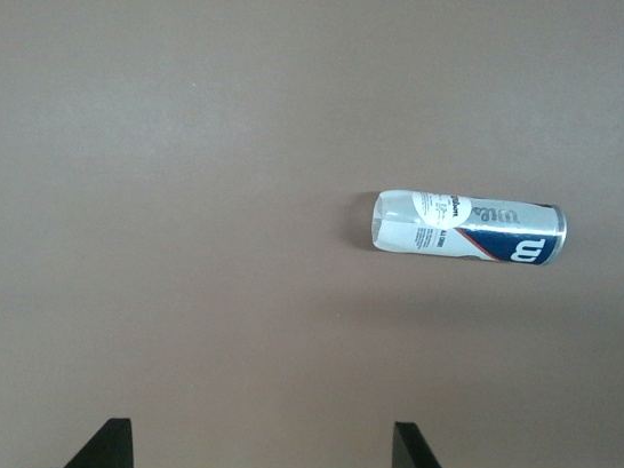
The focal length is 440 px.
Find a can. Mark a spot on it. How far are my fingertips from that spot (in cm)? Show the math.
Where the fingertips would meet: at (263, 447), depth ≈ 16.4 cm
Can: at (416, 222), depth ≈ 51.0 cm
Forward = object depth − fingertip depth = 51.0 − 16.4 = 34.6 cm
Right of the fingertips ≈ 15.4 cm
Down from the fingertips ≈ -12.8 cm
Straight-line distance = √(forward² + right² + down²) = √(34.6² + 15.4² + (-12.8)²) = 40.0 cm
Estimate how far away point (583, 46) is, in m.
0.529
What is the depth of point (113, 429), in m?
0.139
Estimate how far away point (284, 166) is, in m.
0.568
